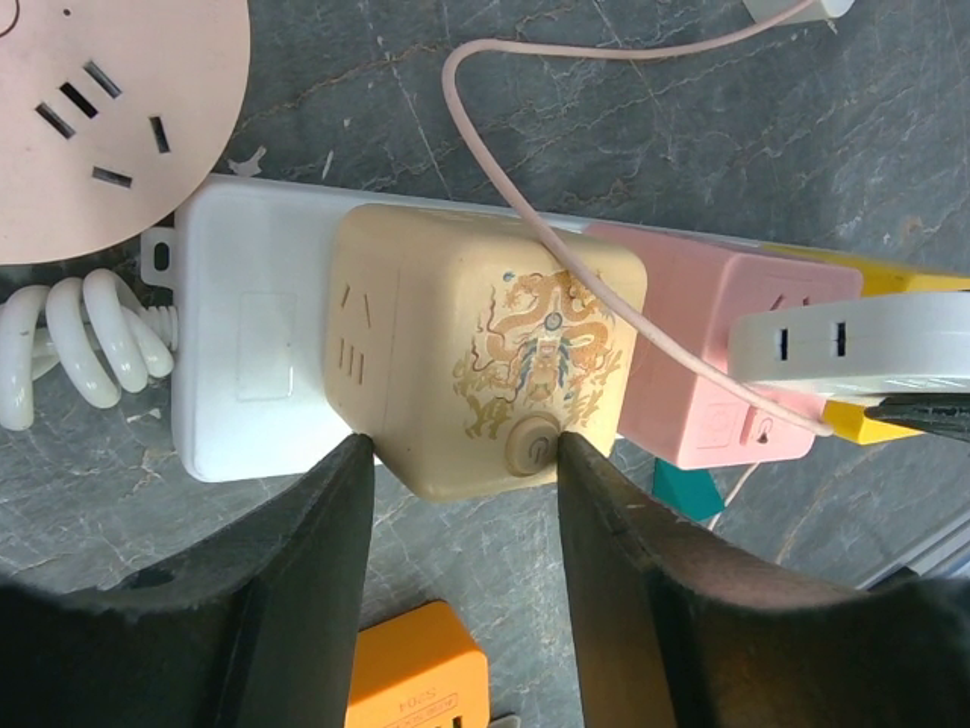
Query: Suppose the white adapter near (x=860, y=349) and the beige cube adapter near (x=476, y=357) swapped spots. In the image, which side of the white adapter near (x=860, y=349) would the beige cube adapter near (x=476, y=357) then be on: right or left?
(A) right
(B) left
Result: (A)
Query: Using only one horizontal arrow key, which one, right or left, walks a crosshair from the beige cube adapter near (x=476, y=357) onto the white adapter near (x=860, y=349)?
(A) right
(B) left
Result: (A)
